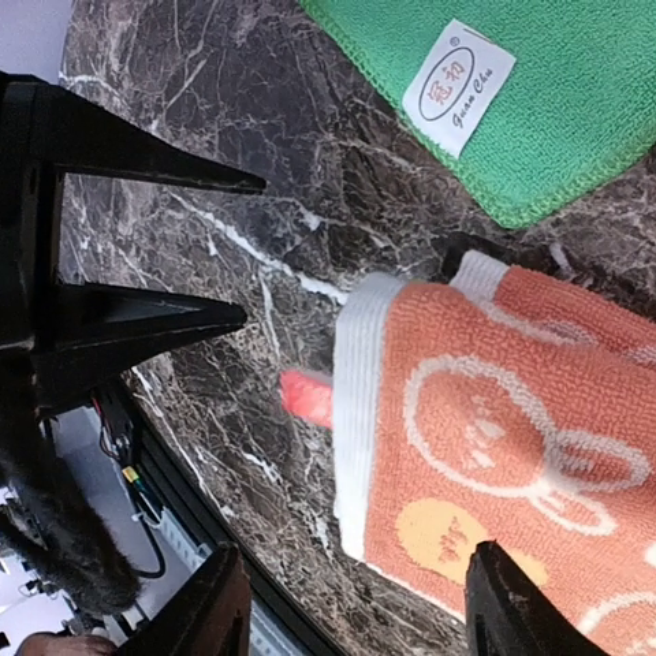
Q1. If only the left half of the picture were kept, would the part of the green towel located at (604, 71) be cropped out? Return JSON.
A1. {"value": "yes"}

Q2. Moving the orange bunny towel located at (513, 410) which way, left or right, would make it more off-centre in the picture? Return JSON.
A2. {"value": "right"}

